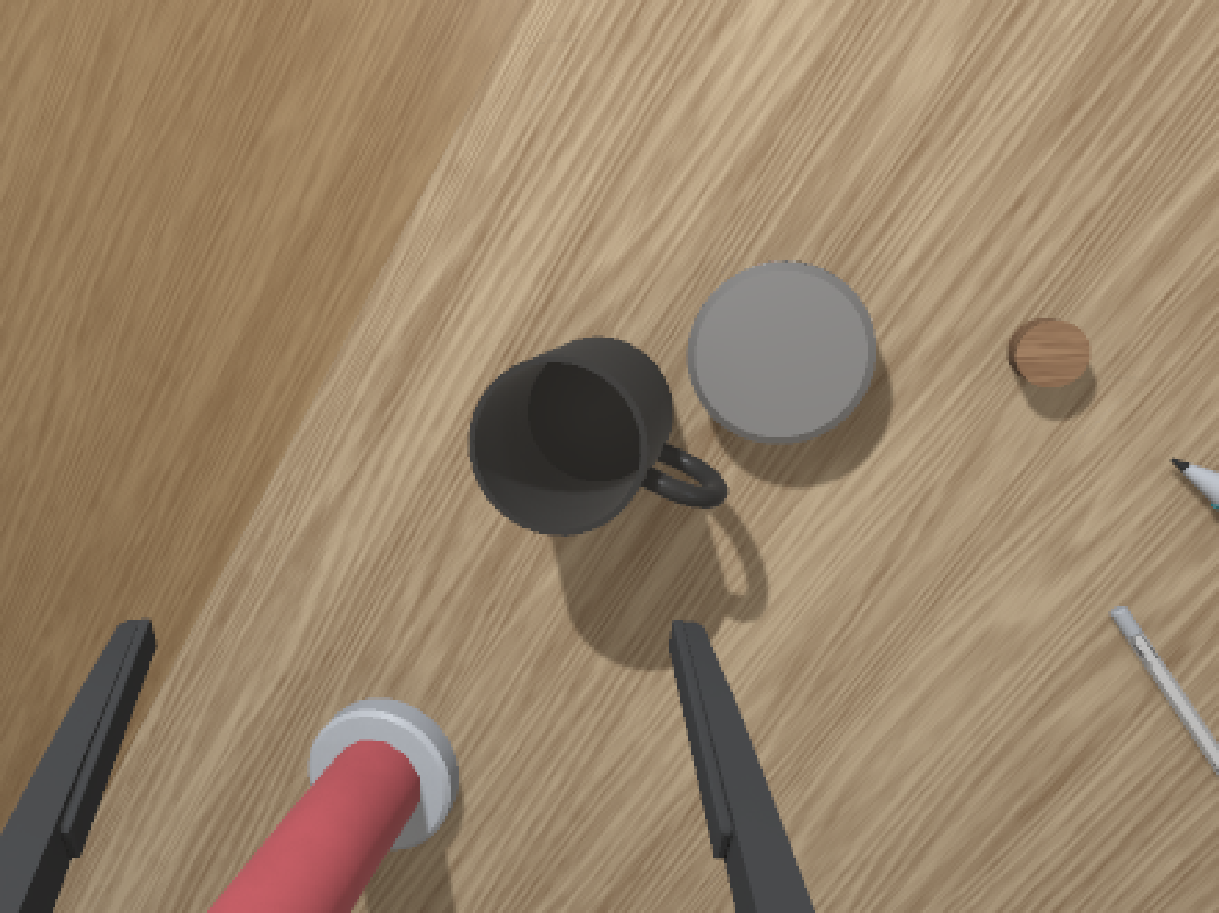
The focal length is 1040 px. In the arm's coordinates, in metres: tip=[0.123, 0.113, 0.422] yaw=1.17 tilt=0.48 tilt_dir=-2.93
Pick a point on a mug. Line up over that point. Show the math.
Mug: at (581, 438)
Where the gripper would land: (667, 373)
Offset right in the picture ≈ -0.043 m
Offset up in the picture ≈ -0.034 m
Picture right, in the arm's axes = (cos(yaw), sin(yaw)) = (cos(1.17), sin(1.17)) = (0.390, 0.921)
Picture up, in the arm's axes = (-sin(yaw), cos(yaw)) = (-0.921, 0.390)
Move = offset right × picture right + offset up × picture up = -0.043 × (0.390, 0.921) + (-0.034) × (-0.921, 0.390) = (0.015, -0.053) m
New position = tip + move = (0.123, 0.113) + (0.015, -0.053) = (0.138, 0.060) m
Distance to move = √(0.015² + (-0.053)²) = 0.055 m
Lined up to begin with (within 0.02 m)? 0.055 ≥ 0.02, so no
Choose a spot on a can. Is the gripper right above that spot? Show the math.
Can: at (780, 352)
Where the gripper would land: (667, 373)
Offset right in the picture ≈ 0.055 m
Offset up in the picture ≈ 0.016 m
Picture right, in the arm's axes = (cos(yaw), sin(yaw)) = (cos(1.17), sin(1.17)) = (0.390, 0.921)
Picture up, in the arm's axes = (-sin(yaw), cos(yaw)) = (-0.921, 0.390)
Move = offset right × picture right + offset up × picture up = 0.055 × (0.390, 0.921) + 0.016 × (-0.921, 0.390) = (0.007, 0.057) m
New position = tip + move = (0.123, 0.113) + (0.007, 0.057) = (0.130, 0.170) m
Distance to move = √(0.007² + 0.057²) = 0.057 m
Lined up (within 0.02 m)? 0.057 ≥ 0.02, so no
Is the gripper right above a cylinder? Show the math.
Cylinder: at (1049, 352)
Where the gripper would land: (667, 373)
Offset right in the picture ≈ 0.169 m
Offset up in the picture ≈ 0.018 m
Picture right, in the arm's axes = (cos(yaw), sin(yaw)) = (cos(1.17), sin(1.17)) = (0.390, 0.921)
Picture up, in the arm's axes = (-sin(yaw), cos(yaw)) = (-0.921, 0.390)
Move = offset right × picture right + offset up × picture up = 0.169 × (0.390, 0.921) + 0.018 × (-0.921, 0.390) = (0.049, 0.163) m
New position = tip + move = (0.123, 0.113) + (0.049, 0.163) = (0.172, 0.276) m
Distance to move = √(0.049² + 0.163²) = 0.170 m
Lined up (within 0.02 m)? 0.170 ≥ 0.02, so no
